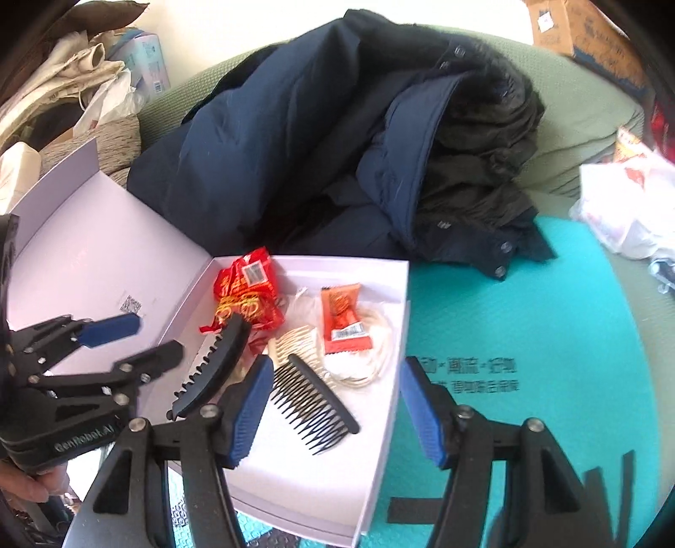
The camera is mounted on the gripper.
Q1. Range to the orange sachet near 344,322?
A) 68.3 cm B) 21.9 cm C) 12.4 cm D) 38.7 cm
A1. B

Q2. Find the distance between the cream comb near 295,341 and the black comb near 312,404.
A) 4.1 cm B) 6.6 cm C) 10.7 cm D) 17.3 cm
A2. B

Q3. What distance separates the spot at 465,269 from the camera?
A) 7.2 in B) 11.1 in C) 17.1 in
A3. B

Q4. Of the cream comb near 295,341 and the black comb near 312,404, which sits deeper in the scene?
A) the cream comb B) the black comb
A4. A

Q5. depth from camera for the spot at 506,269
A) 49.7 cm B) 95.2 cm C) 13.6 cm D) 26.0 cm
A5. D

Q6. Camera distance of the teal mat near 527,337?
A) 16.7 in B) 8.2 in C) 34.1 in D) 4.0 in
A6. B

